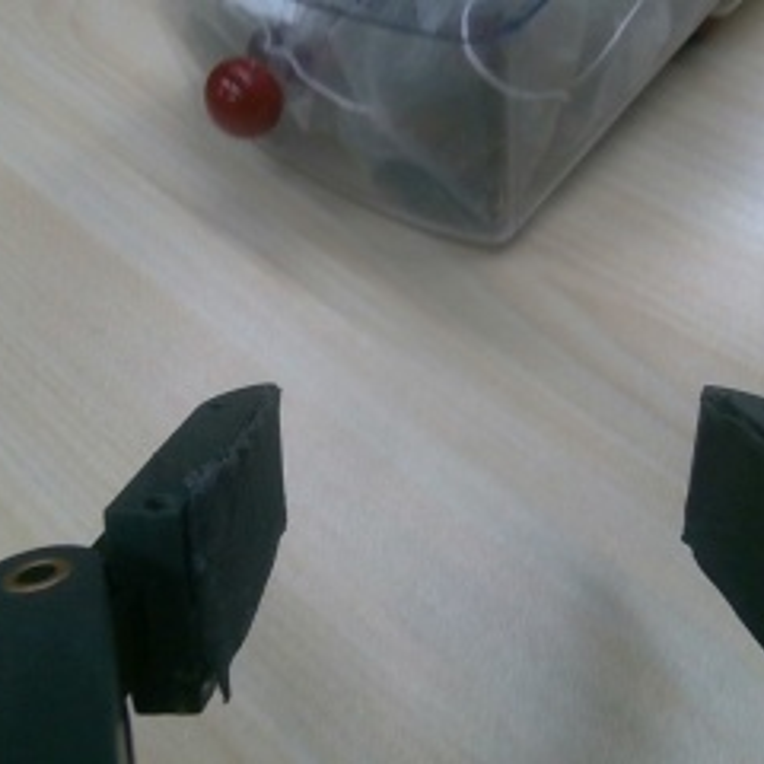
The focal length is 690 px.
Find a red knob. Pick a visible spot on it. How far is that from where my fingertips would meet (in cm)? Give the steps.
Where the fingertips would meet: at (477, 422), depth ~ 11.2 cm
Red knob: at (243, 97), depth ~ 15.1 cm
Forward = object depth - fingertip depth = 15.1 - 11.2 = 3.9 cm
Right of the fingertips ~ -4.8 cm
Down from the fingertips ~ -6.9 cm
Straight-line distance = sqrt(forward**2 + right**2 + down**2) = sqrt(3.9**2 + (-4.8)**2 + (-6.9)**2) = 9.3 cm
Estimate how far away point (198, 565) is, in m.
0.067
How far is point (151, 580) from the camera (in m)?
0.066
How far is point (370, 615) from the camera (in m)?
0.126
